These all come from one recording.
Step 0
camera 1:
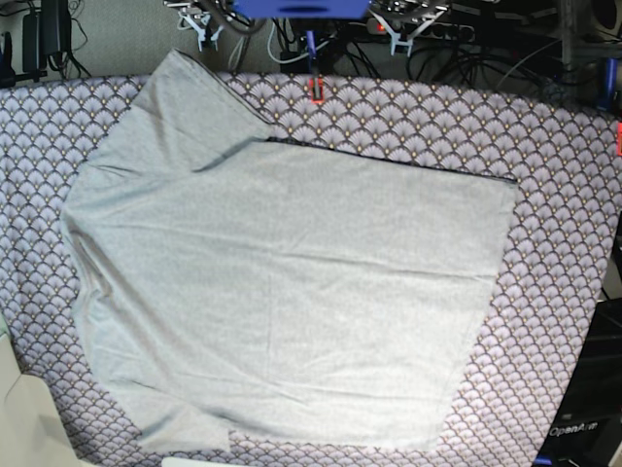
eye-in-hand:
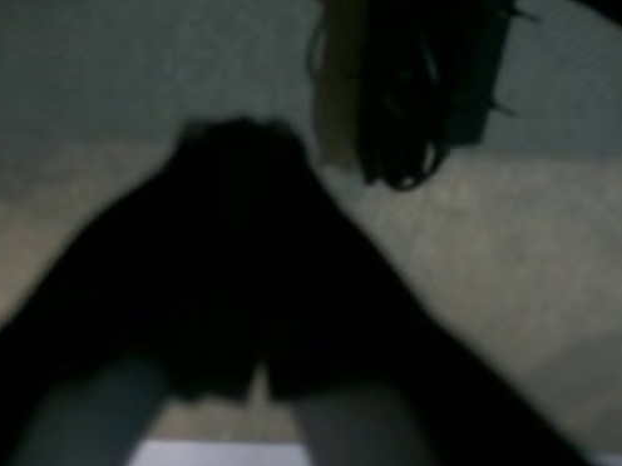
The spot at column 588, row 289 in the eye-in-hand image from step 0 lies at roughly 42.7 cm from the camera.
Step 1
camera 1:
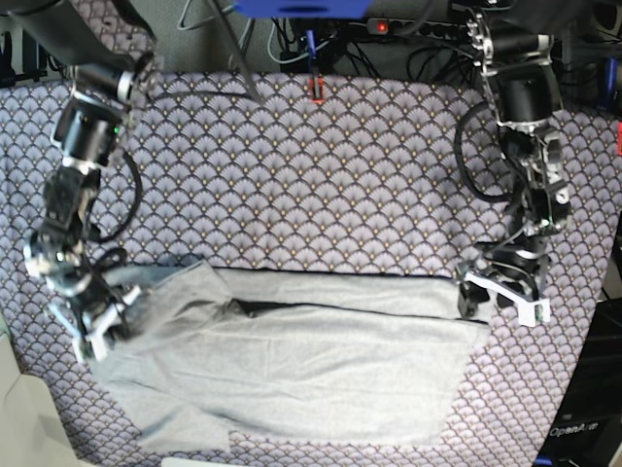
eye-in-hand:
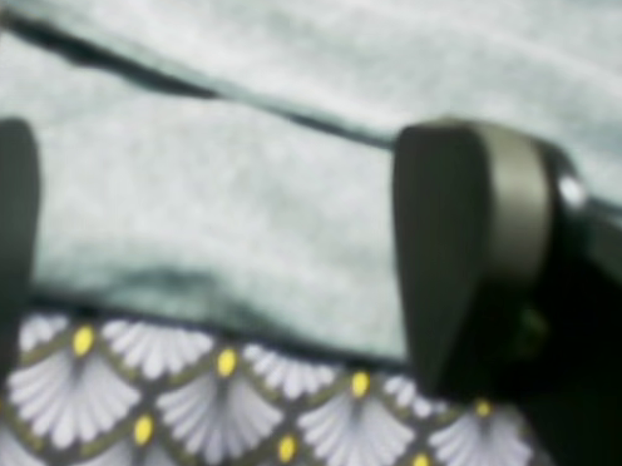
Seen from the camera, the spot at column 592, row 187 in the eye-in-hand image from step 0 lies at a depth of 38.2 cm.
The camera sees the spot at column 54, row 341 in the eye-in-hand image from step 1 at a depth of 17.2 cm.
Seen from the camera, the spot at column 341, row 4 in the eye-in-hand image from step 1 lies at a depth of 22.9 cm.
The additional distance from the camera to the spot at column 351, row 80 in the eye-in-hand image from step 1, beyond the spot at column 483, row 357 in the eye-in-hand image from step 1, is 13.3 cm.
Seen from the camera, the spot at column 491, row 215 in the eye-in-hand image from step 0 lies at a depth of 38.9 cm.
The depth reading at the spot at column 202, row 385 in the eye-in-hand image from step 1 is 18.2 cm.
